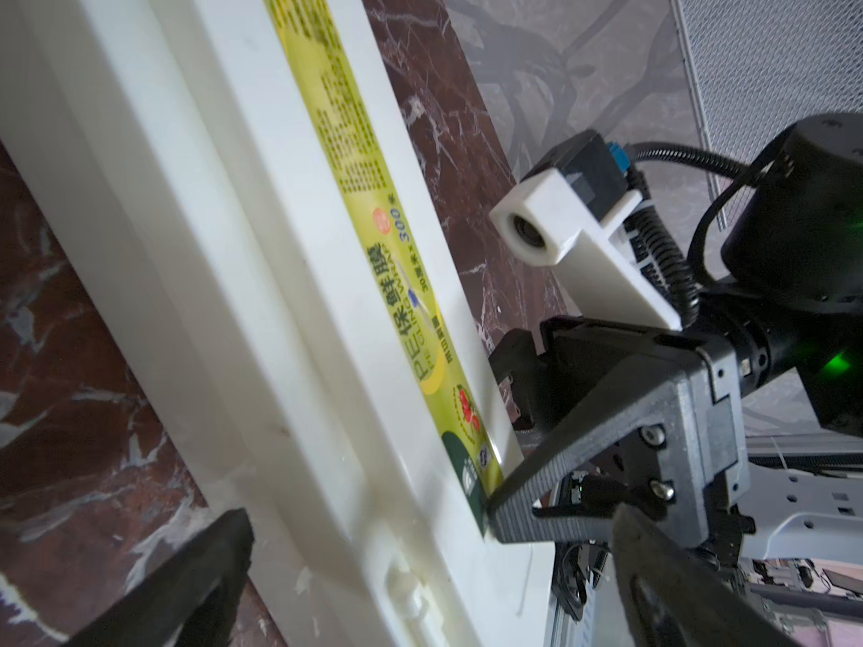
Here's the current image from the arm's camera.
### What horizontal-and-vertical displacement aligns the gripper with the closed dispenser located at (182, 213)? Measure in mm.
left 54 mm / up 72 mm

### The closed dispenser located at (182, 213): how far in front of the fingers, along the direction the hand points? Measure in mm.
19 mm

